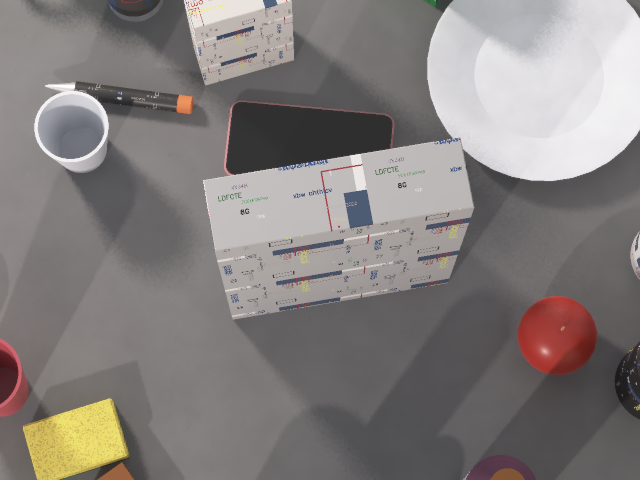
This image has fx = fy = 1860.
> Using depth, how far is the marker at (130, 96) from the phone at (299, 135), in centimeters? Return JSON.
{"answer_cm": 17}
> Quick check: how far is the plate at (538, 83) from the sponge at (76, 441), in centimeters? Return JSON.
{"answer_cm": 56}
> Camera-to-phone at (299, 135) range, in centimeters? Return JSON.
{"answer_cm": 178}
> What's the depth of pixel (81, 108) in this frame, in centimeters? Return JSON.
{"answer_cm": 174}
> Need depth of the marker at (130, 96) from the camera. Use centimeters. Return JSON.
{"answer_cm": 178}
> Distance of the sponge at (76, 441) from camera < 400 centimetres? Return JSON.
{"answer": true}
